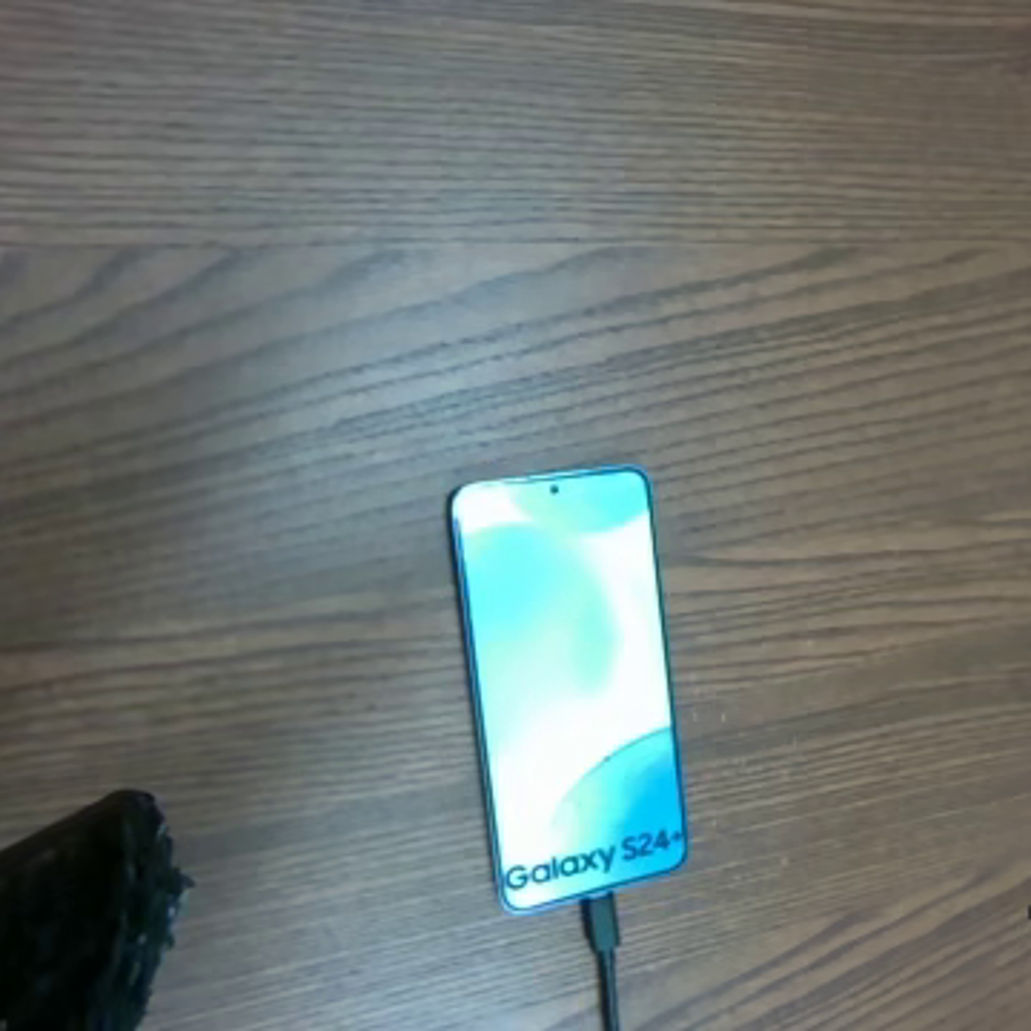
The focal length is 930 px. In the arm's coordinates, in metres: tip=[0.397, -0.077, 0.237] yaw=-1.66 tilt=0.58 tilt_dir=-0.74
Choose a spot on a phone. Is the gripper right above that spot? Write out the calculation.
Phone: at (557, 528)
Where the gripper would land: (364, 609)
Offset right in the image ≈ 0.067 m
Offset up in the image ≈ 0.029 m
Image right, in the arm's axes = (cos(yaw), sin(yaw)) = (cos(-1.66), sin(-1.66)) = (-0.089, -0.996)
Image up, in the arm's axes = (-sin(yaw), cos(yaw)) = (0.996, -0.089)
Move = offset right × image right + offset up × image up = 0.067 × (-0.089, -0.996) + 0.029 × (0.996, -0.089) = (0.023, -0.069) m
New position = tip + move = (0.397, -0.077) + (0.023, -0.069) = (0.420, -0.146) m
Distance to move = √(0.023² + (-0.069)²) = 0.073 m
Lined up (within 0.02 m)? 0.073 ≥ 0.02, so no
